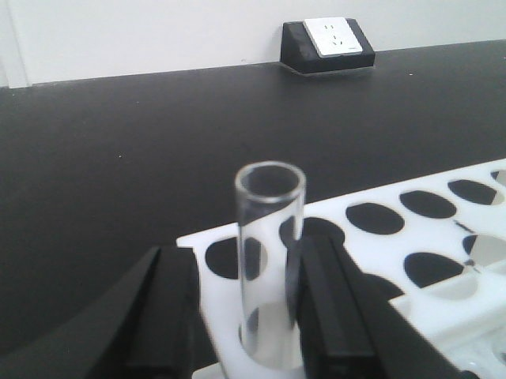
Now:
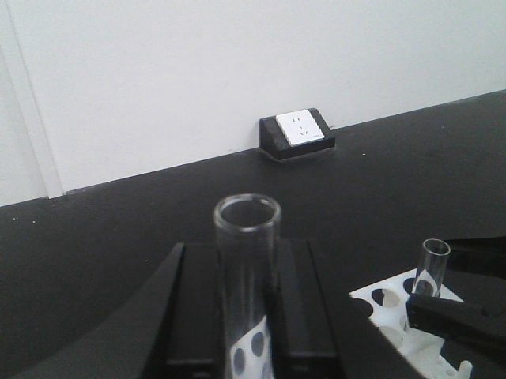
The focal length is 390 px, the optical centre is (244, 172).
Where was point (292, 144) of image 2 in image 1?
[322, 54]
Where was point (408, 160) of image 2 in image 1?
[468, 83]
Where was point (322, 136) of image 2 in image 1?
[359, 49]
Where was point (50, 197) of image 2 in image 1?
[11, 86]
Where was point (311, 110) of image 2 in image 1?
[347, 19]
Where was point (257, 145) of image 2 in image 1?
[277, 57]
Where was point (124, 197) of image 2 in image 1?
[104, 94]
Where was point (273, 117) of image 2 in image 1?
[301, 21]
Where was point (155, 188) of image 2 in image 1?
[144, 89]
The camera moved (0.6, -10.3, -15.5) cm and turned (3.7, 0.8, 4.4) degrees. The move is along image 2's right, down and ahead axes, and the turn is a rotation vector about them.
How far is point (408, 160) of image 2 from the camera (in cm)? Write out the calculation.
Same point in image 1: (468, 83)
Lens distortion: small
With the camera's turn undone = (468, 83) rotated by (-3.7, -0.8, -4.4) degrees = (451, 93)
Shift in y = 93 - 160 = -67 px
Pixels from centre = 93 - 172 = -79 px
Depth = (focal length * move down - pixels from centre * move ahead) / shift = (390 * (-10.3) - (-79) * (-15.5)) / (-67) = (-4017 - 1224.5) / (-67) = -5241.5 / (-67) = 78.2 cm
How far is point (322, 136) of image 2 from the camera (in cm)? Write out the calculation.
Same point in image 1: (359, 49)
Lens distortion: small
With the camera's turn undone = (359, 49) rotated by (-3.7, -0.8, -4.4) degrees = (342, 69)
Shift in y = 69 - 136 = -67 px
Pixels from centre = 69 - 172 = -103 px
Depth = (focal length * move down - pixels from centre * move ahead) / shift = (390 * (-10.3) - (-103) * (-15.5)) / (-67) = (-4017 - 1596.5) / (-67) = -5613.5 / (-67) = 83.8 cm
